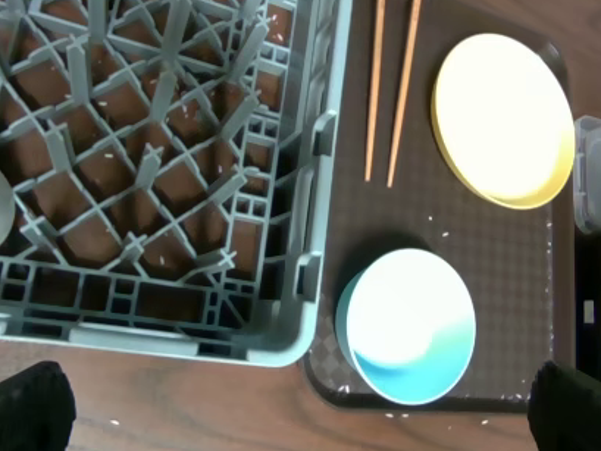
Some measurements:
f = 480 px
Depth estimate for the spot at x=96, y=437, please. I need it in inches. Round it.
13 in.
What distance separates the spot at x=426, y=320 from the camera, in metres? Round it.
0.42 m.
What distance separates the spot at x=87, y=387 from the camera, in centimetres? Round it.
33 cm.
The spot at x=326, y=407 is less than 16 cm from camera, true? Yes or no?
No.
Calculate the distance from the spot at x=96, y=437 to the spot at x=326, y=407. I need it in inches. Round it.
7 in.
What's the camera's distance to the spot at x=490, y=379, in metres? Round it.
0.45 m.
